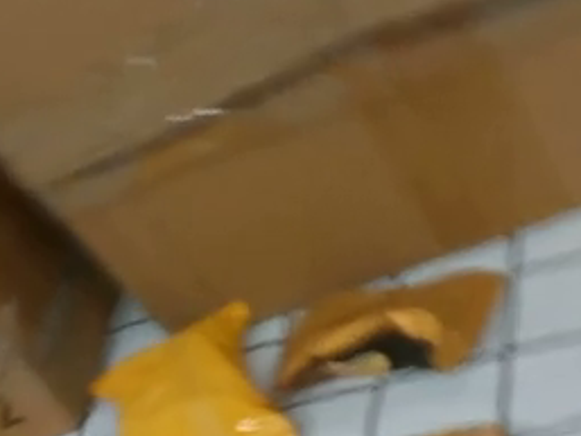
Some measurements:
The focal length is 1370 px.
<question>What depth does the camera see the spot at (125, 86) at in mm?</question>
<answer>471</answer>
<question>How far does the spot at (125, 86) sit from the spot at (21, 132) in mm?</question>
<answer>44</answer>
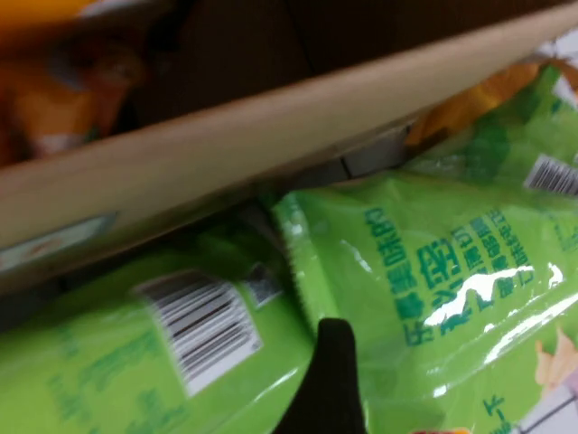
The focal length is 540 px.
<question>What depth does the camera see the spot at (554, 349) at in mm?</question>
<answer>221</answer>
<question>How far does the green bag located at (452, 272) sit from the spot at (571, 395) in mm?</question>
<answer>194</answer>
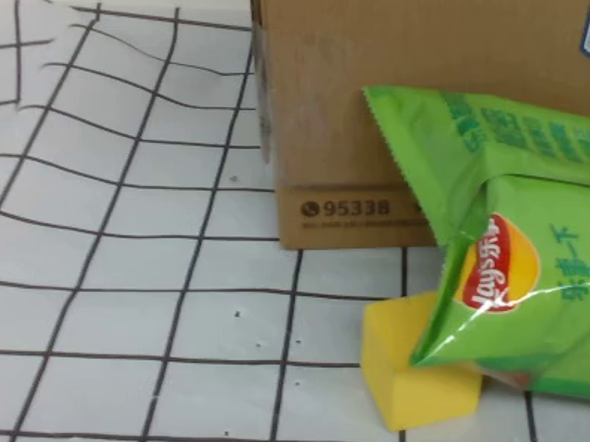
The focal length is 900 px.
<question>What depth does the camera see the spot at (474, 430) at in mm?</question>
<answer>335</answer>
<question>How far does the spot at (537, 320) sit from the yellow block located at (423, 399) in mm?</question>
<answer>68</answer>
